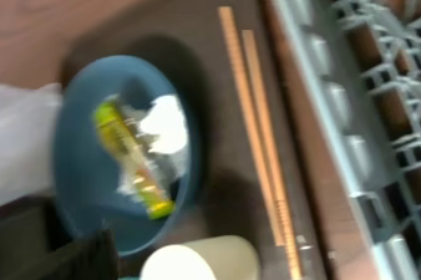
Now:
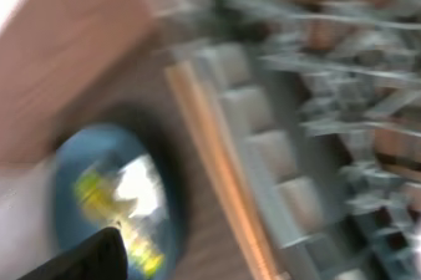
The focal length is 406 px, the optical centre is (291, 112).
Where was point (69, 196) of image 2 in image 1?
[80, 122]
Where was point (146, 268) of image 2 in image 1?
[156, 206]
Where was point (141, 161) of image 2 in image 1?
[168, 100]
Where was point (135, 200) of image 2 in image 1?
[157, 137]
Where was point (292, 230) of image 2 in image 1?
[356, 183]
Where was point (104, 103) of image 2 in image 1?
[131, 36]
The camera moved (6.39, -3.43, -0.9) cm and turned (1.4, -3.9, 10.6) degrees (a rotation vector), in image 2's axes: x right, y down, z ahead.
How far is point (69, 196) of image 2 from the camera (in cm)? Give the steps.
Match in image 1: (80, 122)
Lens distortion: small
Corrected for the turn = (80, 122) rotated by (-1.4, 3.9, -10.6) degrees = (120, 166)
Parallax in x = 120 - 69 = 51 px
Pixels from centre = 120 - 291 = -171 px
Depth = (focal length * move right - pixels from centre * move ahead) / parallax = (406 * 6.39 - (-171) * (-0.9)) / 51 = (2594.34 - 153.9) / 51 = 2440.44 / 51 = 47.9 cm
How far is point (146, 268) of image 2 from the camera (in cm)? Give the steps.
Match in image 1: (156, 206)
Lens distortion: small
Corrected for the turn = (156, 206) rotated by (-1.4, 3.9, -10.6) degrees = (205, 235)
Parallax in x = 205 - 146 = 59 px
Pixels from centre = 205 - 291 = -86 px
Depth = (focal length * move right - pixels from centre * move ahead) / parallax = (406 * 6.39 - (-86) * (-0.9)) / 59 = (2594.34 - 77.4) / 59 = 2516.94 / 59 = 42.7 cm
